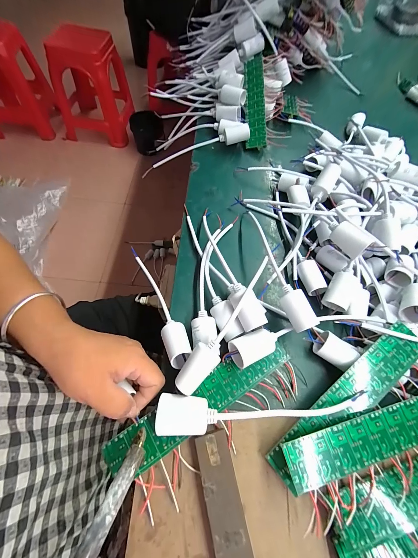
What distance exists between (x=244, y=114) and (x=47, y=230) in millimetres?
1124

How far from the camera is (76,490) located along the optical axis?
0.23m

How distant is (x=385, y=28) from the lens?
79.1 centimetres

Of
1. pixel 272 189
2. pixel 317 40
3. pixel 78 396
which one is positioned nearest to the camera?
pixel 78 396

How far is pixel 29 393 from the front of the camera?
0.19 meters

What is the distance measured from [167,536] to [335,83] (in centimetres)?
88.5

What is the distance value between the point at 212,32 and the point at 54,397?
813 mm

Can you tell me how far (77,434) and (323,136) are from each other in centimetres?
56.5

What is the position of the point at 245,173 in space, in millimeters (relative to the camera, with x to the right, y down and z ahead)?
(63, -182, 408)

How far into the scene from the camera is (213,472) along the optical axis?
0.21m

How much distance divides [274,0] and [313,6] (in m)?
0.07

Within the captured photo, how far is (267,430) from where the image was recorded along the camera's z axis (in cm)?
24.4

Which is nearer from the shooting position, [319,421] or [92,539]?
[92,539]

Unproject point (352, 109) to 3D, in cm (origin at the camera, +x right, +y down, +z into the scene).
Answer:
(32.2, -37.9, 52.8)

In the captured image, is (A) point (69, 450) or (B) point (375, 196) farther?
(B) point (375, 196)

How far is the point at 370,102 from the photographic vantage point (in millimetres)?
556

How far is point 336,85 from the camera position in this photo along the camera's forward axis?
1.934ft

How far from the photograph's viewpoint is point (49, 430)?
207 millimetres

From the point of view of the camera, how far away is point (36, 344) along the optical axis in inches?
7.94

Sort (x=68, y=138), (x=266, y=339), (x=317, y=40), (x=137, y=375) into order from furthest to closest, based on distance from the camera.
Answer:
(x=68, y=138)
(x=317, y=40)
(x=266, y=339)
(x=137, y=375)

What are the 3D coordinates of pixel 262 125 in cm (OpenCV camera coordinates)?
(10.0, -28.6, 44.2)

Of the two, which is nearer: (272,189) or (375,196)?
(375,196)

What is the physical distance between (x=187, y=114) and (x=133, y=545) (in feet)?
2.17
